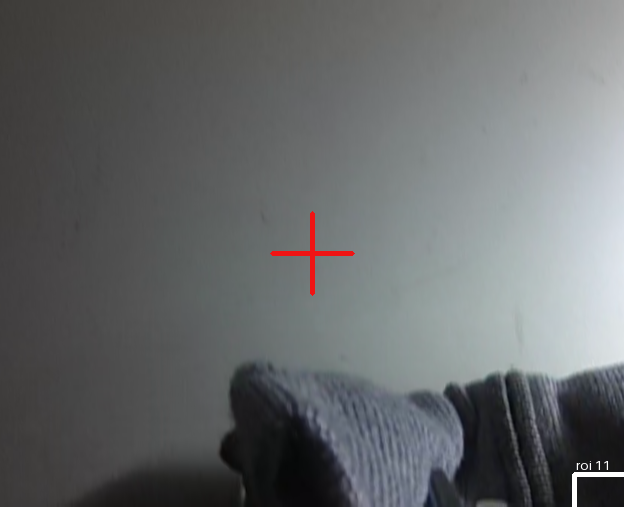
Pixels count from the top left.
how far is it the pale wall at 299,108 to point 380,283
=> approximately 14.8 cm
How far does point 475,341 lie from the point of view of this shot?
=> approximately 44.3 cm
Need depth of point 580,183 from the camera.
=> approximately 39.6 cm
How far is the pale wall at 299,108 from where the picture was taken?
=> approximately 38.8 cm
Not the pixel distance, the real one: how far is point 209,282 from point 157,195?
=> approximately 7.9 cm
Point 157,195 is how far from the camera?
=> approximately 41.1 cm
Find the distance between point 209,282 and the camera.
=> approximately 43.3 cm
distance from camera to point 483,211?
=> approximately 40.7 cm
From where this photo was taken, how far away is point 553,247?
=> approximately 41.5 cm
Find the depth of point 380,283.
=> approximately 42.9 cm
